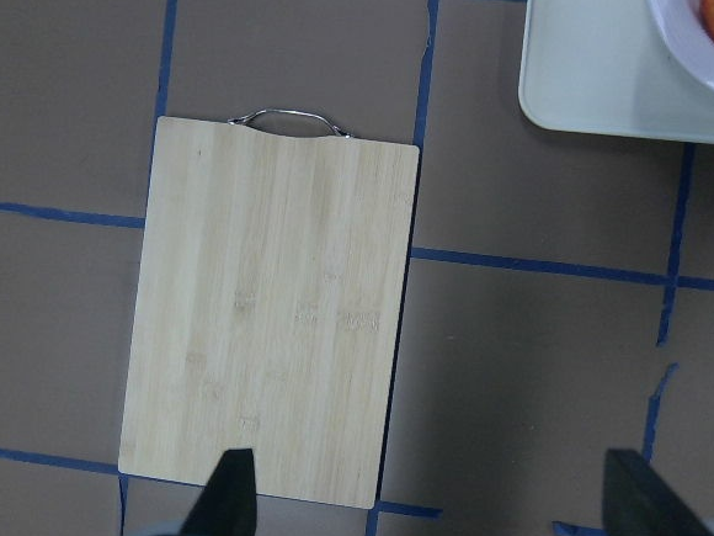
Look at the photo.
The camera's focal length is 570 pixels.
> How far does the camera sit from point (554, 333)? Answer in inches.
Maybe 20.1 in.
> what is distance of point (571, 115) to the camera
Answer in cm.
Approximately 50.6 cm.
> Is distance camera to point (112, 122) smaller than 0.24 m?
No
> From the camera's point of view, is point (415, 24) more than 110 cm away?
No
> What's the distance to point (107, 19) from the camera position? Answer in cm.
Close to 53.9 cm.
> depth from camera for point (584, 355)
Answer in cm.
Somewhere near 51.0 cm.
